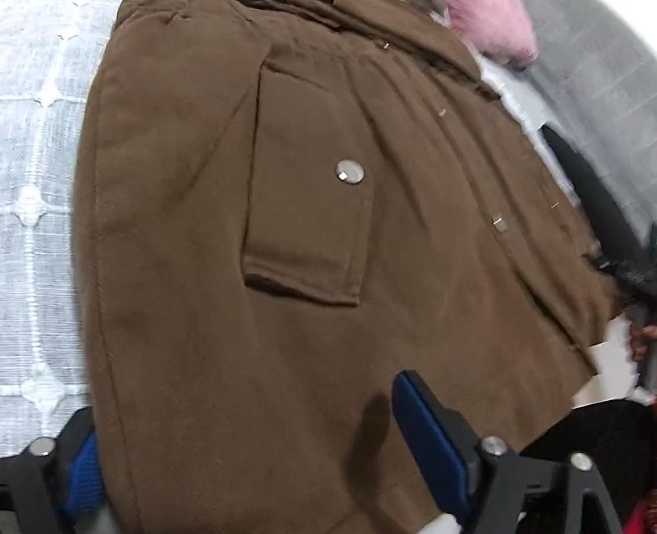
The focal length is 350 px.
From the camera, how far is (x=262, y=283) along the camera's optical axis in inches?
4.85

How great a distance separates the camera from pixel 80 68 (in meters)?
0.128

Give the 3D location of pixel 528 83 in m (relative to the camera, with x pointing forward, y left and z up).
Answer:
(1.125, -0.842, 0.739)

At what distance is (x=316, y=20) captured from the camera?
0.263 metres

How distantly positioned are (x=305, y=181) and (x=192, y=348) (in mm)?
88

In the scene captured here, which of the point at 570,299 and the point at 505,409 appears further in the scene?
the point at 570,299

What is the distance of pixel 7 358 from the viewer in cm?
6.8

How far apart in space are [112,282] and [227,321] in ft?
0.122

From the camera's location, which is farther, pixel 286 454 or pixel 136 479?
pixel 286 454

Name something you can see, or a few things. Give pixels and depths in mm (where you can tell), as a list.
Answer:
- large brown coat (280, 241): 131 mm
- grey blanket (624, 92)

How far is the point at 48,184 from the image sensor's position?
97 mm

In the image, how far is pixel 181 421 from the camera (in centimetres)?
8.2

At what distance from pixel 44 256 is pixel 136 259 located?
0.035 meters

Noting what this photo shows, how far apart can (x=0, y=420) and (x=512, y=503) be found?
0.427ft

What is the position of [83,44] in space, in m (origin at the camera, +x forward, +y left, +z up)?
(0.135, 0.131, 0.133)

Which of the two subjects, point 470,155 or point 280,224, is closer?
point 280,224

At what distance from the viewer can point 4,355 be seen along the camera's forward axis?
6.8 cm

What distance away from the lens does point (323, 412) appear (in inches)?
4.50
